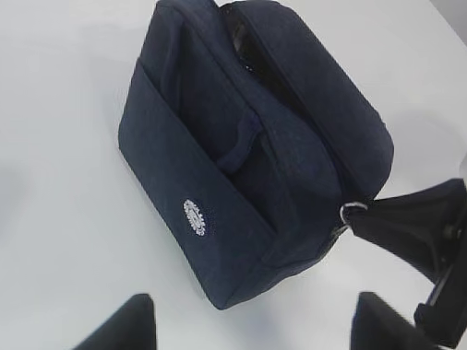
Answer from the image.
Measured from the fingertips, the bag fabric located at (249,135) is 0.194m away.
